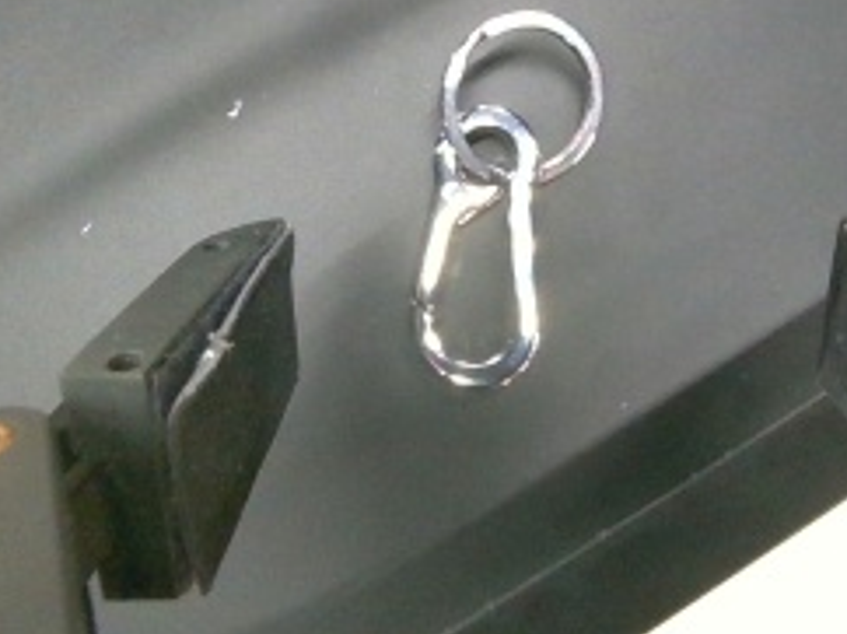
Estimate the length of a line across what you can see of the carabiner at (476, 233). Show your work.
True size ≈ 5.0 cm
Edges: (476, 110), (476, 383)
Size in pixels = 383 - 110 = 273 px
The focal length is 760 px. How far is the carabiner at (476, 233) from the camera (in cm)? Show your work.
Depth = focal length · true size / size in pixels = 760 · 5.0 / 273 = 13.9 cm
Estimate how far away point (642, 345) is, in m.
0.142
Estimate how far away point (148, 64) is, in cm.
13.6
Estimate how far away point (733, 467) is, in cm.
14.3
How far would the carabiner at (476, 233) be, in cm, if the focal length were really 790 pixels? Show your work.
Depth = focal length · true size / size in pixels = 790 · 5.0 / 273 = 14.5 cm
